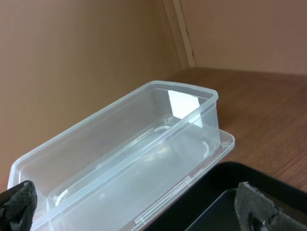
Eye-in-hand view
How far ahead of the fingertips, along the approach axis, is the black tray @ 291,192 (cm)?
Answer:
9.7
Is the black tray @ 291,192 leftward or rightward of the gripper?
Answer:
right
